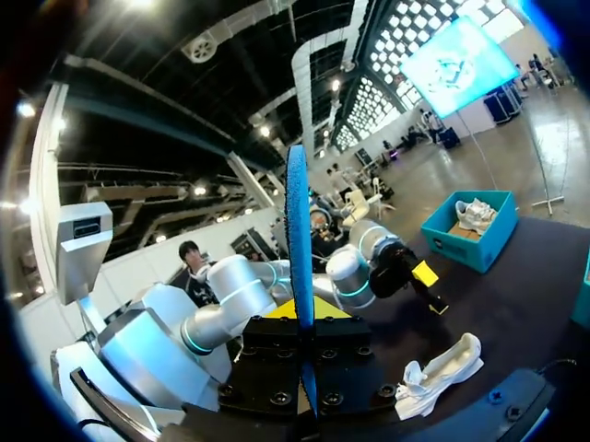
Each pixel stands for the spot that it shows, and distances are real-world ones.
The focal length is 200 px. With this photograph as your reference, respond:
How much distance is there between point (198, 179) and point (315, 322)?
21.706ft

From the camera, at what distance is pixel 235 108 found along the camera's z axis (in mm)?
4328

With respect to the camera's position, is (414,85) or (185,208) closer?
(414,85)

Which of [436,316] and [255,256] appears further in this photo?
[255,256]

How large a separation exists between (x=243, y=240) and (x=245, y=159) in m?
3.199

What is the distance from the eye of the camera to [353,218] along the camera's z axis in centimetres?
301.0

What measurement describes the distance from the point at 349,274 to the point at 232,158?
6.335 metres

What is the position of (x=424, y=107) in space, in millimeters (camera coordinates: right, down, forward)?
(4380, -4491, 5307)

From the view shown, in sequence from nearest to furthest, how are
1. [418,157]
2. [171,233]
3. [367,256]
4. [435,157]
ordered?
[367,256], [435,157], [171,233], [418,157]

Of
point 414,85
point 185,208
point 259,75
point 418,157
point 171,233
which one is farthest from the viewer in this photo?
point 418,157

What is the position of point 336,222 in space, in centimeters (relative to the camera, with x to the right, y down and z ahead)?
(57.8, -8.2, 385.9)

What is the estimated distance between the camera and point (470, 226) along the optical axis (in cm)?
63.0

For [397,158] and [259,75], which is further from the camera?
[397,158]

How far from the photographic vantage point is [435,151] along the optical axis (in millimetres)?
5047

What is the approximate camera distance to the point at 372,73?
5617 mm

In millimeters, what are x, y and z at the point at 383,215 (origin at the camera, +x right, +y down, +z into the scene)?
(1660, -231, 4025)

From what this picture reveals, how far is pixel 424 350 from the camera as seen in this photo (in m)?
0.411

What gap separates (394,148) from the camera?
262.87 inches

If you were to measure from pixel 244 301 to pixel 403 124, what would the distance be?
8.180 metres

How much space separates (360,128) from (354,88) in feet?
5.970

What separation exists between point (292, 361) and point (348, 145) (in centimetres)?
817.9

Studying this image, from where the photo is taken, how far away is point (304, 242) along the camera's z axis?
3.02 inches

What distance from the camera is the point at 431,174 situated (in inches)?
151.97
